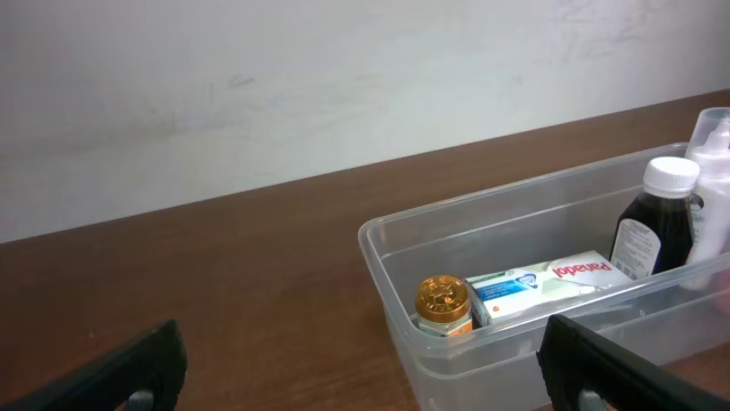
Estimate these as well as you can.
Operator: How wide is the gold lid where the fingers would close on it? Use a full sentence.
Robot: The gold lid is roughly 3.8 centimeters across.
Operator: Which one is more distant from the lens: the container near (541, 218) or the gold lid? Use a full sentence.
Robot: Given the container near (541, 218) and the gold lid, the farther one from the lens is the container.
Operator: Along the viewing direction, how far away is the white bottle near (711, 154)? Use a full sentence.
Robot: In this image, the depth of the white bottle near (711, 154) is roughly 26.9 centimeters.
